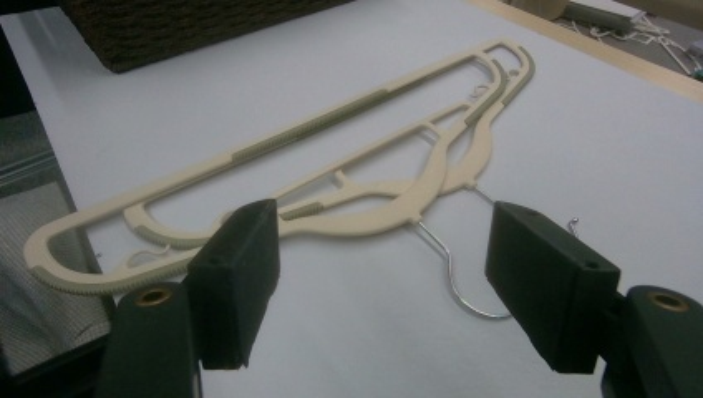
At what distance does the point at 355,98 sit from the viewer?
32.6 cm

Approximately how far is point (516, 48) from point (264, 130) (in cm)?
29.3

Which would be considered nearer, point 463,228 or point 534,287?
point 534,287

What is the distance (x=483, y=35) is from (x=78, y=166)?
0.430 meters

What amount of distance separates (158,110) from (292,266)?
0.667 ft

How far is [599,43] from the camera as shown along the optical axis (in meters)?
0.464

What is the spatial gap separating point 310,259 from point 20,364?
22.0cm

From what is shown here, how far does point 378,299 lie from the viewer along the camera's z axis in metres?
0.207

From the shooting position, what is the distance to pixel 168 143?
11.37 inches

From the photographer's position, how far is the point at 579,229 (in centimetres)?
24.3

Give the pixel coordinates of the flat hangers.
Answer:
(367, 189)

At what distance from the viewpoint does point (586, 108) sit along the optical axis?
1.099ft

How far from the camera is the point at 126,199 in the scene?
0.803ft

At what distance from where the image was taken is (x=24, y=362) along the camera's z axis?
0.821 feet

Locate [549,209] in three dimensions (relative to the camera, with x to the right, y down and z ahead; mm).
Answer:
(141, 8, 254)

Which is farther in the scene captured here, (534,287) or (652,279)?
(652,279)

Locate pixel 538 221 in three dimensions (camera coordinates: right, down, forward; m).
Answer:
(0.046, 0.006, 0.088)

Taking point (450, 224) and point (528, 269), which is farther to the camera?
point (450, 224)
